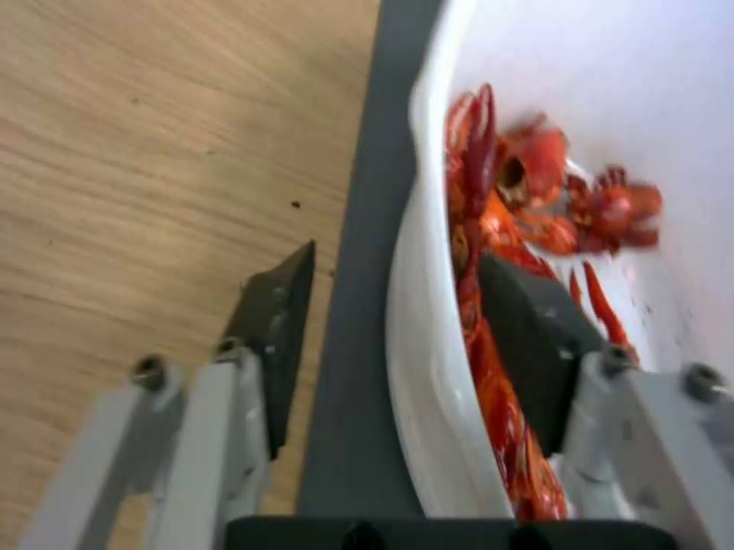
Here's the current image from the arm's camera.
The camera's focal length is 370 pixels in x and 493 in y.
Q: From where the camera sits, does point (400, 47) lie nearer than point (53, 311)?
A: no
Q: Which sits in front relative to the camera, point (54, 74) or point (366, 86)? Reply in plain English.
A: Point (54, 74) is the nearer one.
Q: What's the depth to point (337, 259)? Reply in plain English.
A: About 16.8 cm.
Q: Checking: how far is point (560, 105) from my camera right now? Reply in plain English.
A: I'd say 19.3 cm.
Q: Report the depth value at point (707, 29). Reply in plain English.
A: Close to 17.0 cm.
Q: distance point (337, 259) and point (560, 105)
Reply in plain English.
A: That's roughly 13.2 cm.
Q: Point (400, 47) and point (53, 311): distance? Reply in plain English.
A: I'd say 20.7 cm.
